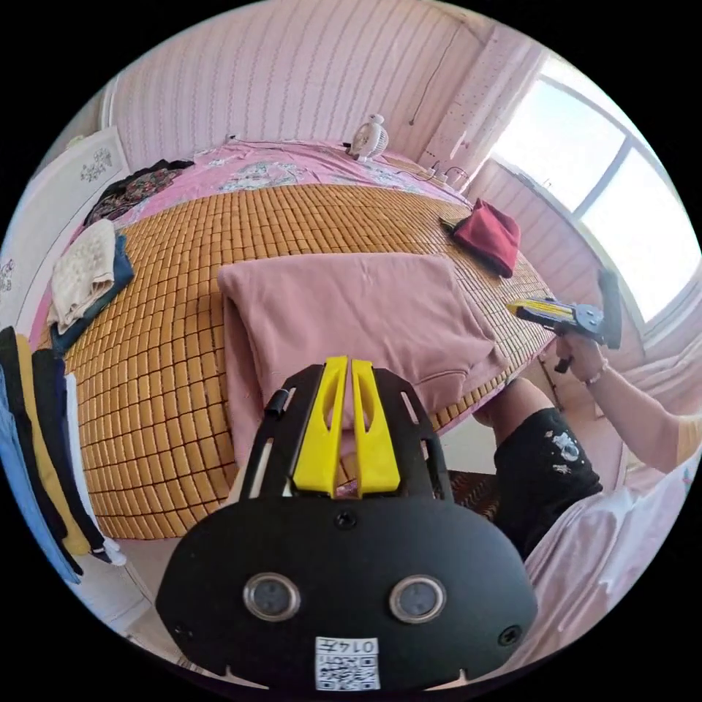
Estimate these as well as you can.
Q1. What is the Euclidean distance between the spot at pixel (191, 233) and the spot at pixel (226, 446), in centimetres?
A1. 49.8 cm or so.

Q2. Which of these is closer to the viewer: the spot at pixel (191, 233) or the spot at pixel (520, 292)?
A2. The closer one is the spot at pixel (191, 233).

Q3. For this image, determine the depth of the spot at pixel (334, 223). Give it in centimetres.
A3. I'd say 47.9 cm.

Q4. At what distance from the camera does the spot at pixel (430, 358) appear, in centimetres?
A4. Its depth is about 33.2 cm.

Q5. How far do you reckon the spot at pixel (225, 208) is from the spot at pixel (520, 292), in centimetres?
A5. That's roughly 101.2 cm.

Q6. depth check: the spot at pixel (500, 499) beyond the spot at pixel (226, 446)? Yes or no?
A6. Yes

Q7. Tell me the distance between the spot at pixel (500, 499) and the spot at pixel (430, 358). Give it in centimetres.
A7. Approximately 31.8 cm.

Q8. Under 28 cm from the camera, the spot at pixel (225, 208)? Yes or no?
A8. No

